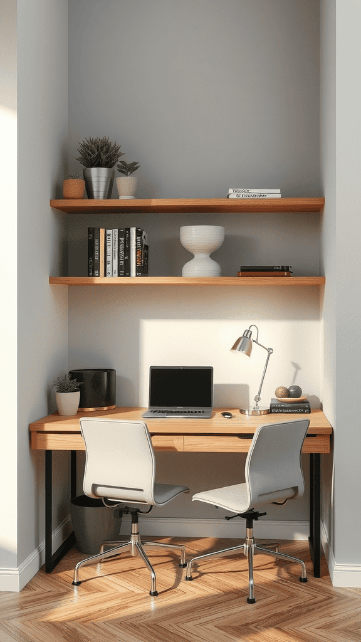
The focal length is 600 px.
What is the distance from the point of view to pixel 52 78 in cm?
339

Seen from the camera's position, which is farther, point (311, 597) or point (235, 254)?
point (235, 254)

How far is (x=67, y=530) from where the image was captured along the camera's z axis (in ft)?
11.8

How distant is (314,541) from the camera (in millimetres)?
2949

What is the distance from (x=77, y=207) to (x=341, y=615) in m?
2.42

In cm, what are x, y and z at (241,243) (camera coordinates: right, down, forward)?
(36, -46, 359)

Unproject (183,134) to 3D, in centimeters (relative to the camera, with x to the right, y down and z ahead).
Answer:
(2, -112, 362)

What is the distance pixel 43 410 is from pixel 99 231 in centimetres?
103

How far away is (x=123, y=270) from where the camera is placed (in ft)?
11.0

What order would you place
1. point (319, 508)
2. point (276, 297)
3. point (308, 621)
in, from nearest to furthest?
point (308, 621) → point (319, 508) → point (276, 297)

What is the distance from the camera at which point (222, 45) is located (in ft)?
11.8

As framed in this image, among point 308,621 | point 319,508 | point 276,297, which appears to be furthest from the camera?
point 276,297

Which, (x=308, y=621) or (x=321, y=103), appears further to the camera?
(x=321, y=103)

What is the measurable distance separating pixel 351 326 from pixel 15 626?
1970 millimetres

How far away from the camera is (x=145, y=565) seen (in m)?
3.17

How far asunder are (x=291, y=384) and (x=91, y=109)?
2042 mm

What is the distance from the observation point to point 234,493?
2947 millimetres

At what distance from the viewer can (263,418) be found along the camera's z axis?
3.21m

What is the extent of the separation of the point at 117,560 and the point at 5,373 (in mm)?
1221

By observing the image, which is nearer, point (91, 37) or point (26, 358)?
point (26, 358)

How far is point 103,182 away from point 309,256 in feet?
4.17

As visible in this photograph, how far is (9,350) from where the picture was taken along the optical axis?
2838 mm

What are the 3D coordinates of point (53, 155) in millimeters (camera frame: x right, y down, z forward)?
(-716, -932, 3410)
